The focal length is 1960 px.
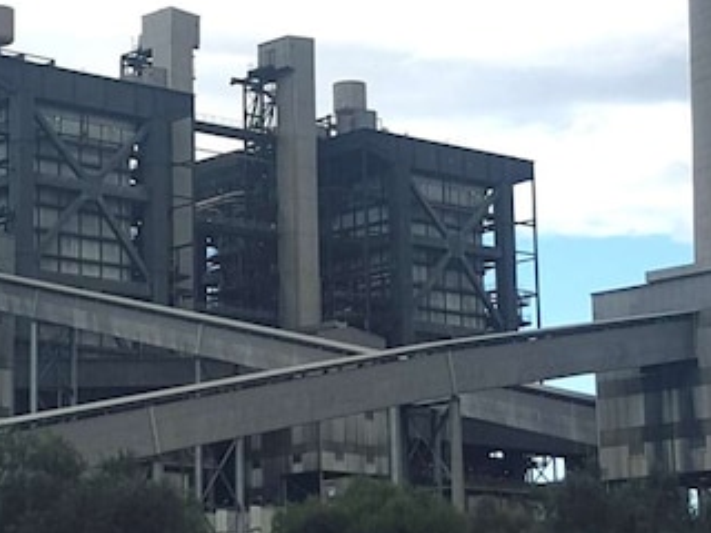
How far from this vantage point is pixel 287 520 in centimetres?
7061

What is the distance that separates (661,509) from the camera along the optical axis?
7941cm

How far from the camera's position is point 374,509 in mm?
69601

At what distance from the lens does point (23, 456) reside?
58.0 meters

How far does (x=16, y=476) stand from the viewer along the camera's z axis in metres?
56.6

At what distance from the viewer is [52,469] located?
183 ft
